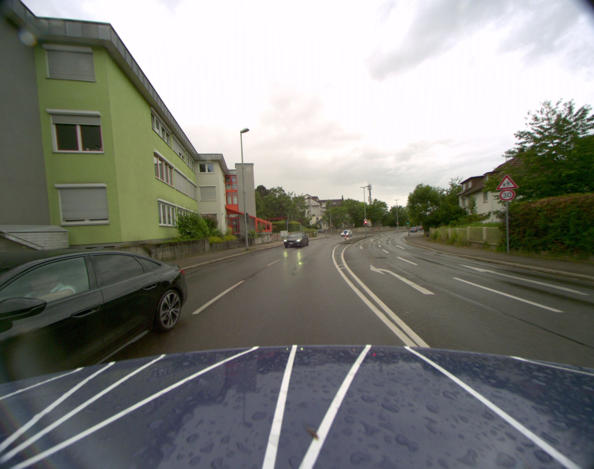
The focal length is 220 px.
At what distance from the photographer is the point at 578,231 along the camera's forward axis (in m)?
8.39

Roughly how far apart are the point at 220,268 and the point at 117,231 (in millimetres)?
4950

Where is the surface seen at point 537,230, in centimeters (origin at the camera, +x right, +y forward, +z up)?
(1116, 1022, 18)

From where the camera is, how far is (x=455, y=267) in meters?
9.75

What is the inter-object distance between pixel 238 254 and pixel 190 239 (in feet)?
11.6

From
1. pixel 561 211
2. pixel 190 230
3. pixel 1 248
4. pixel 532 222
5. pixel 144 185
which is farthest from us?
pixel 190 230

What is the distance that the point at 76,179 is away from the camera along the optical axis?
9658 mm

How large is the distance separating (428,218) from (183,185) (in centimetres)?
3299

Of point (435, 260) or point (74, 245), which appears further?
point (435, 260)

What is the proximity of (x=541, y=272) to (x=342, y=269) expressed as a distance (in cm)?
691

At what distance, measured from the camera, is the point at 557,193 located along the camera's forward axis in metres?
12.5

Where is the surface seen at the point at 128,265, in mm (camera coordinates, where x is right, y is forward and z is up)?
(-2447, 3146, -453)

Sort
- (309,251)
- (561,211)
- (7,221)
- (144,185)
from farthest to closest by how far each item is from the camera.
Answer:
1. (309,251)
2. (144,185)
3. (561,211)
4. (7,221)

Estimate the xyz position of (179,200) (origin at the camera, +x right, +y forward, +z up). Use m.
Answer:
(-10.26, 19.02, 2.98)

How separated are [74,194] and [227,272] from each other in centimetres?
769

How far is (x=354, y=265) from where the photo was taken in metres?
10.8

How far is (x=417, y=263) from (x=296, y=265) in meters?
5.97

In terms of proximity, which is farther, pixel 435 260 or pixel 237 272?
pixel 435 260

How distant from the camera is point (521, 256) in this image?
11138 millimetres

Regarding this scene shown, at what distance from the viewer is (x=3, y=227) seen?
25.4 ft

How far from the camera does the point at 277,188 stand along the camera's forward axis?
213 ft

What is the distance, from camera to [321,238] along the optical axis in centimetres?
4168
